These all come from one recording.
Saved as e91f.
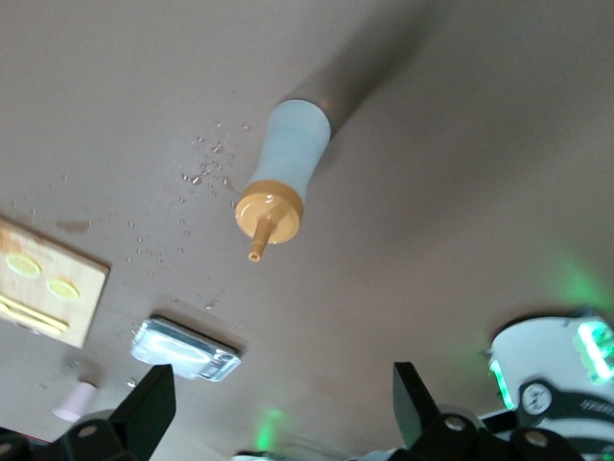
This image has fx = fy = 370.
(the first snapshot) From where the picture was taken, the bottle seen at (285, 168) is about 12 inches away.
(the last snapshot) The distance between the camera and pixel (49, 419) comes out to 52 inches.
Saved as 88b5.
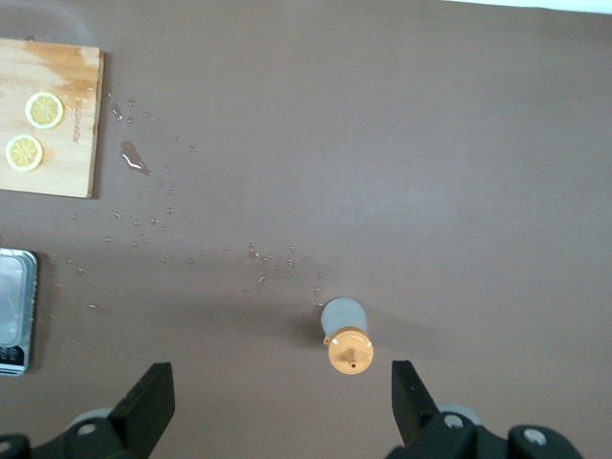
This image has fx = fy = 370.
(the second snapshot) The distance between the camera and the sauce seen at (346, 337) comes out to 17 inches.
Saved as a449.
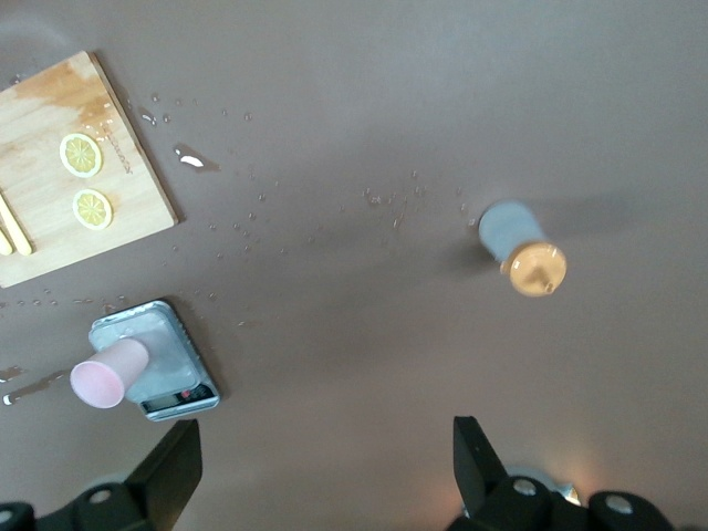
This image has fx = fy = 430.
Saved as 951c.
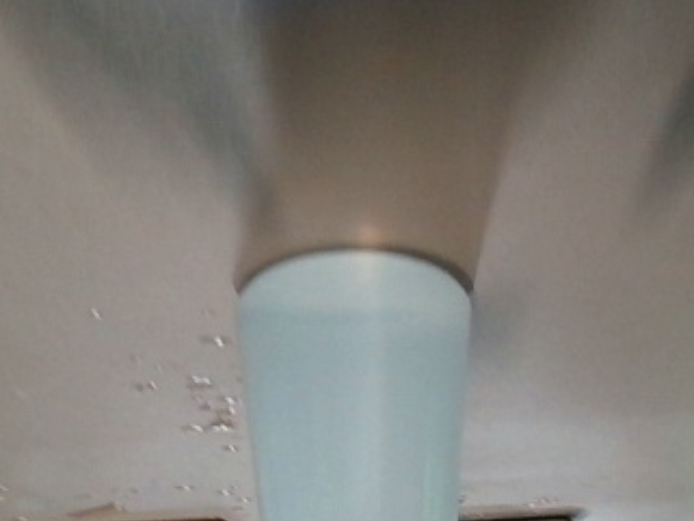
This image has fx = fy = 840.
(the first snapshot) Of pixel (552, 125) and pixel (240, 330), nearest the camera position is pixel (552, 125).
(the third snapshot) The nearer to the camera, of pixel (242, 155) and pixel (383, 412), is pixel (242, 155).
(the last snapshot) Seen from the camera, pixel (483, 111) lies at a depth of 7 inches.
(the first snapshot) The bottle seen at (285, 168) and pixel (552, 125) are 11 inches apart.
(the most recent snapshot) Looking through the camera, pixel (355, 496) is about 8 inches away.
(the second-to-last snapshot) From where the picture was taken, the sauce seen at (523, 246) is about 17 inches away.
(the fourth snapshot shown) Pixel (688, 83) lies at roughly 7 inches from the camera.
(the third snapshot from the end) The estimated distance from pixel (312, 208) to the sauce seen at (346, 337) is 9 inches.
